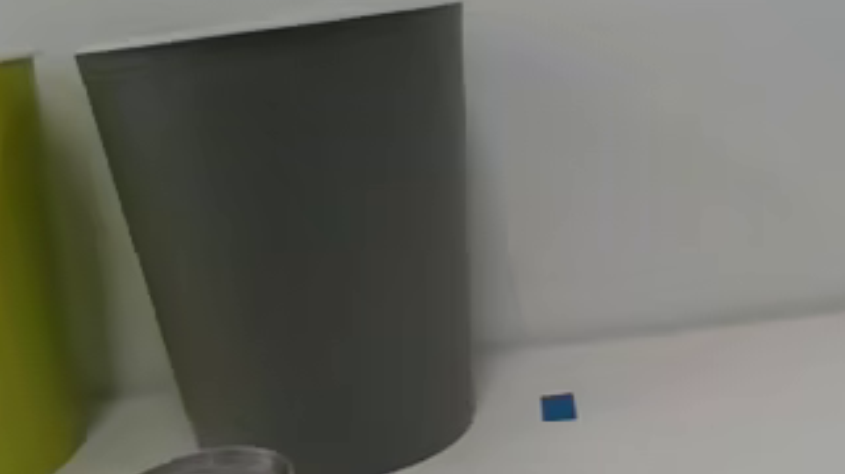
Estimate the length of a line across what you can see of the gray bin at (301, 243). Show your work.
Real size ≈ 16.3 cm
Edges: (146, 276), (464, 235)
Apparent size = √((464 − 146)² + (276 − 235)²) = 321 px
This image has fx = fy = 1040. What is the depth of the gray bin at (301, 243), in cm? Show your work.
Distance from the camera = focal length × real size ÷ apparent size = 1040 × 16.3 ÷ 321 = 52.8 cm
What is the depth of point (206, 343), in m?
0.510
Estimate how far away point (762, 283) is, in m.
0.687
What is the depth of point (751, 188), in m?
0.669
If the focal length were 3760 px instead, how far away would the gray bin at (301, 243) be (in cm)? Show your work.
Distance from the camera = focal length × real size ÷ apparent size = 3760 × 16.3 ÷ 321 = 190.9 cm
